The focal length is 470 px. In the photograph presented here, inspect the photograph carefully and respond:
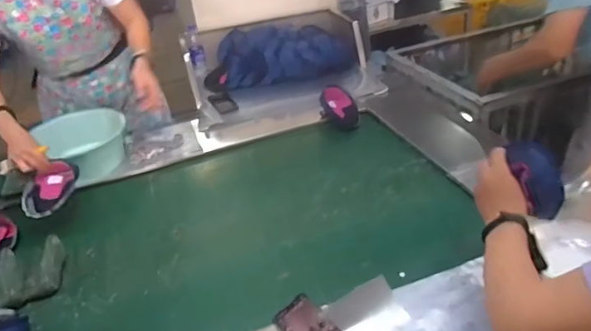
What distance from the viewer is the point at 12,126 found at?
1265mm

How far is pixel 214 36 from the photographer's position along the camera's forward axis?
2.15m

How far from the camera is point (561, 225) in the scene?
957 mm

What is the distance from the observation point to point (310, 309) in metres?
0.83

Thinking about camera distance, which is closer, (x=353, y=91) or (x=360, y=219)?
(x=360, y=219)

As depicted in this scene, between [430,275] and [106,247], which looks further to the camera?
[106,247]

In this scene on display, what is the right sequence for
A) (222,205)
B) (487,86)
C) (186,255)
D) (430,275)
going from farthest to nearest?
(487,86)
(222,205)
(186,255)
(430,275)

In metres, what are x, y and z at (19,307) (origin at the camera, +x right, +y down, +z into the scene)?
(-0.614, 0.316, 1.038)

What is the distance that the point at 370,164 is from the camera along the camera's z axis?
1459mm

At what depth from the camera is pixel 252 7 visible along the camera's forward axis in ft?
7.11

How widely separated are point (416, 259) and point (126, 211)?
0.84 m

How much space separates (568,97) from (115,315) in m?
1.54

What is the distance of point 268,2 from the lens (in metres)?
2.19

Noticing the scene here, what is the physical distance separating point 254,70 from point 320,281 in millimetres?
1188

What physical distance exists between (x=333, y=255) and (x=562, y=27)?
100.7 cm

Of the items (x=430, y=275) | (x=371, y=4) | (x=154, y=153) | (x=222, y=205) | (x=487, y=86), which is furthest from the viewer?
(x=371, y=4)

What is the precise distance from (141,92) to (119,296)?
25.49 inches

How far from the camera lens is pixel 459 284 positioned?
3.110 ft

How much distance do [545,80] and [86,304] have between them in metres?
1.56

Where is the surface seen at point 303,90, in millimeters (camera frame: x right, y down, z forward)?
(36, -324, 2017)

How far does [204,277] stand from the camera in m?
1.08

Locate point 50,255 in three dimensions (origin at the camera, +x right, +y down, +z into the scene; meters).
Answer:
(-0.610, 0.223, 1.161)

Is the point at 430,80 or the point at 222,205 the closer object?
the point at 222,205
